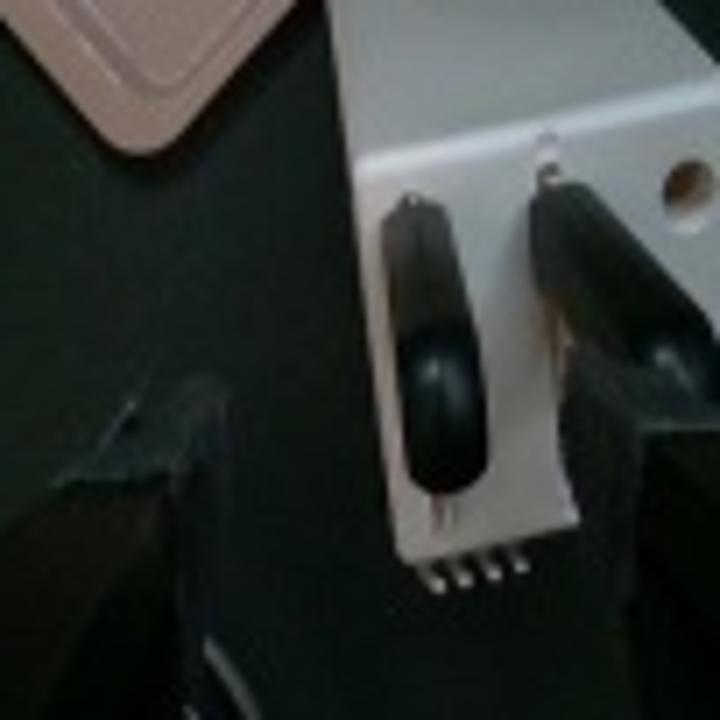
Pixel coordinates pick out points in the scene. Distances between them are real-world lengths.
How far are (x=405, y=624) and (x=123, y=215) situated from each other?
0.133 m

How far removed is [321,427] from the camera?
0.350 metres

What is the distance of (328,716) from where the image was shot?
342 millimetres

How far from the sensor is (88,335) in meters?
0.353

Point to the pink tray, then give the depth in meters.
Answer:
(158,10), 0.358 meters

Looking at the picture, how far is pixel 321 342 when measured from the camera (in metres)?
0.352

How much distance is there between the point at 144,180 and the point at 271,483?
0.278ft

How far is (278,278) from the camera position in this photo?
1.159ft

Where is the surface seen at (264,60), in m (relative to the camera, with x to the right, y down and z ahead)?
(-0.031, -0.074, 0.360)

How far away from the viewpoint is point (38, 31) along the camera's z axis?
1.179 feet

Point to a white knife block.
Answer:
[547, 151]

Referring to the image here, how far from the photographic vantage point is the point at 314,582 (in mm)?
345

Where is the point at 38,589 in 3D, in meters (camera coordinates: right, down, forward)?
(-0.027, 0.015, 0.094)

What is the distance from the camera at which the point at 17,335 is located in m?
0.354

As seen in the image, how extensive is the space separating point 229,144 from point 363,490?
0.308ft

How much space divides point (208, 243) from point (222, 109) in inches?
1.32
